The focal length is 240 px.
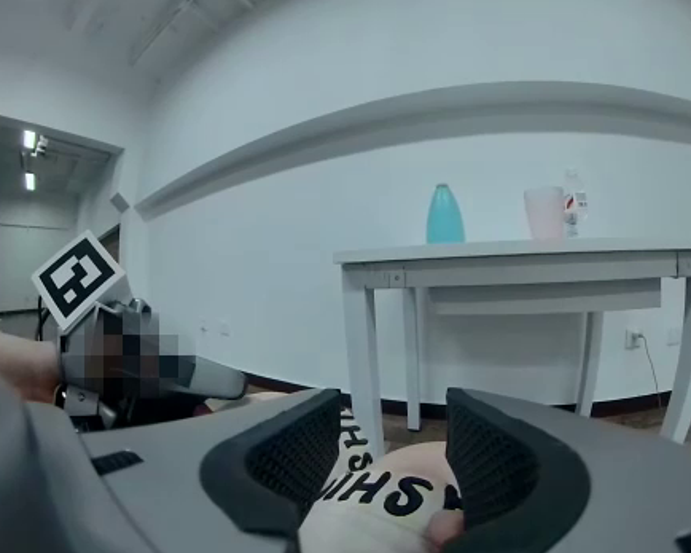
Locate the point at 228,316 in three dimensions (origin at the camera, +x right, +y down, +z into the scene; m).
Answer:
(-0.821, 0.275, 1.635)

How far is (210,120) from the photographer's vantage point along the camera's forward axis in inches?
60.09

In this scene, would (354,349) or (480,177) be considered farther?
(480,177)

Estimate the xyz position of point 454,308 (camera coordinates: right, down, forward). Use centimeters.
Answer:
(21.5, 6.5, 44.0)

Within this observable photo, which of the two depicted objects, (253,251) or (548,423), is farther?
(253,251)

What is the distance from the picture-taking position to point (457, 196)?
92.9cm

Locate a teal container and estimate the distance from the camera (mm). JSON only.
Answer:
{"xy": [445, 214], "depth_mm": 439}

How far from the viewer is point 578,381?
2.216 feet

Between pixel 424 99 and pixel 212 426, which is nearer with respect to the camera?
pixel 212 426

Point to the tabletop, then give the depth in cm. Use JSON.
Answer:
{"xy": [524, 255], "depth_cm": 33.4}

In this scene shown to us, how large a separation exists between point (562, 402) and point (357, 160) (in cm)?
151.8

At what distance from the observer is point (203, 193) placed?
1.78m

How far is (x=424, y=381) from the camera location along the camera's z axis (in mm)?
1013

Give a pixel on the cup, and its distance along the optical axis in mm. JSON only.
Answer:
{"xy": [543, 214], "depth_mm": 324}

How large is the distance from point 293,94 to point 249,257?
3.267ft

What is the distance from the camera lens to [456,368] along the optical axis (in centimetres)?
94.4

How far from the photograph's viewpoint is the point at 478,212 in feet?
2.92

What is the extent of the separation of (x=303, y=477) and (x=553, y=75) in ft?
4.35

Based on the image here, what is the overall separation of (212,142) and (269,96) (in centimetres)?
55.6

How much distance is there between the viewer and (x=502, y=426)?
63 mm
